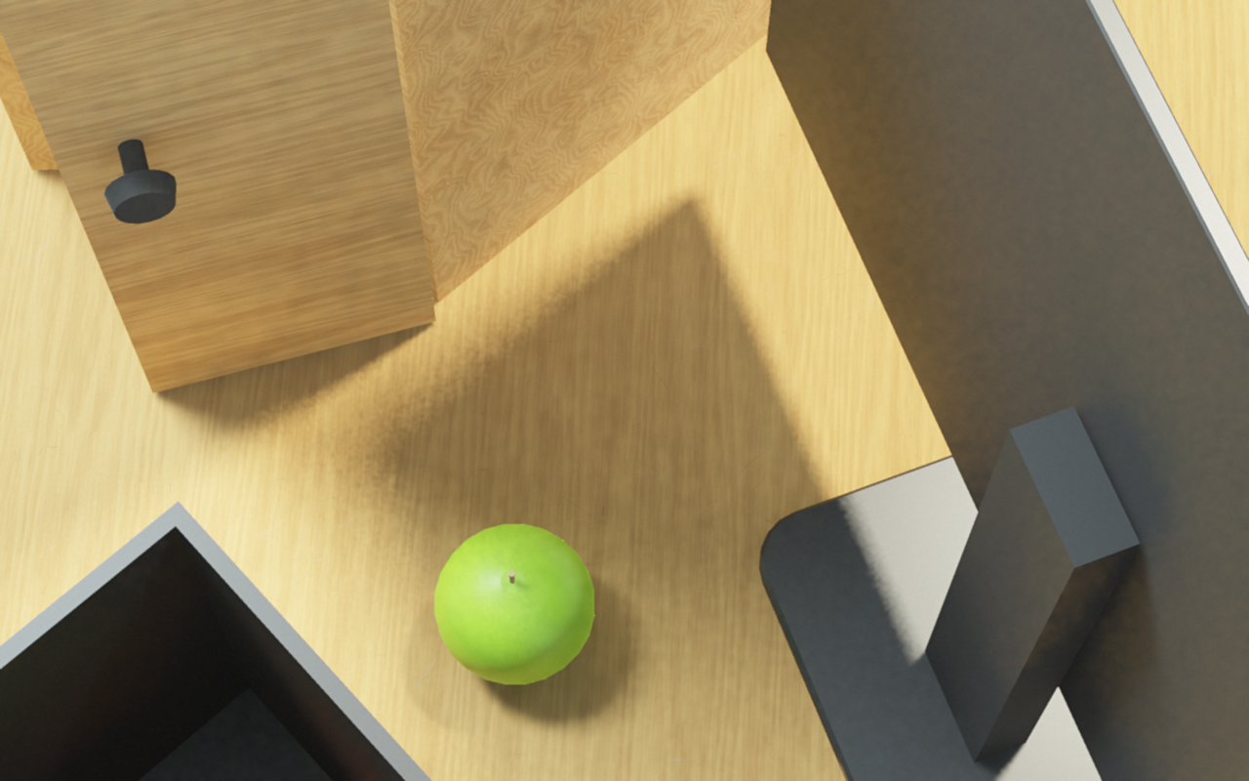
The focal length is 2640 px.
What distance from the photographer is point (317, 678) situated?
0.958 metres

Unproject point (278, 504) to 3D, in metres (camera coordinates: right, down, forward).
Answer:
(-0.160, 0.052, 1.217)

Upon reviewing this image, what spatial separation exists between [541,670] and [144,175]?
289mm

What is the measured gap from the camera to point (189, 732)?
1.167m

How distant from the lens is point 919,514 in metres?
1.206

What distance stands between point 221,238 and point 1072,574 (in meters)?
0.400

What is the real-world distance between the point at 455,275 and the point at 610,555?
154 millimetres

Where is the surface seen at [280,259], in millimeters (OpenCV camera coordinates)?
(-149, -57, 1145)

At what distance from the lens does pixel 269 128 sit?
1.039 metres

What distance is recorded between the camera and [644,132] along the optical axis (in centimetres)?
128.9

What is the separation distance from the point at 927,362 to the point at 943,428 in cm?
3.1

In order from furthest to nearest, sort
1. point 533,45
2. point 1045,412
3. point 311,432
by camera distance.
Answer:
point 311,432 > point 533,45 > point 1045,412

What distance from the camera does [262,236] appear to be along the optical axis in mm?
1121

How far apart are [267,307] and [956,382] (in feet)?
1.037

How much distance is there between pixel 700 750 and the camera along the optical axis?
46.21 inches

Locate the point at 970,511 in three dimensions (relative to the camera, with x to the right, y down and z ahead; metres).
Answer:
(0.158, 0.055, 1.207)

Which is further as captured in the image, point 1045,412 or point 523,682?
point 523,682

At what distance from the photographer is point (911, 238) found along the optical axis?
107.1cm

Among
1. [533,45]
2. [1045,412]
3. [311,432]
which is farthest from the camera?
[311,432]

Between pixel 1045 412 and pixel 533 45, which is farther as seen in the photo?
pixel 533 45

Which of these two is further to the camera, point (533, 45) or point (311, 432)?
point (311, 432)

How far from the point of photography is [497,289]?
1.259 meters

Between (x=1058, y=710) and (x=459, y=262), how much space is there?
1.128ft
